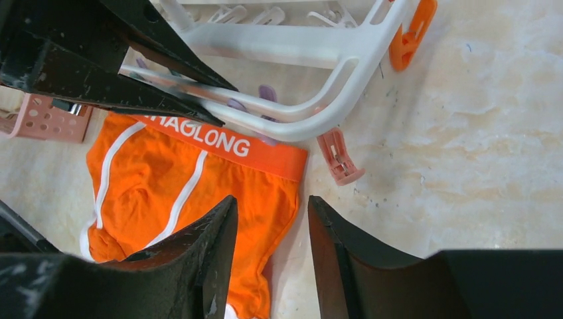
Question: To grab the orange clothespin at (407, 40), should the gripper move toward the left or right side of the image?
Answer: Right

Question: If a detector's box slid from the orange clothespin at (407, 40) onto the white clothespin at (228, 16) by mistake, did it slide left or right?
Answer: Left

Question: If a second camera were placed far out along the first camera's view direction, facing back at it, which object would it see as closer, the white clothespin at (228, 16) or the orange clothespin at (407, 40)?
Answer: The white clothespin

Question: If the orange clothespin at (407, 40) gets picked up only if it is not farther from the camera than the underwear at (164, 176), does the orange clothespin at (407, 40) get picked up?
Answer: Yes

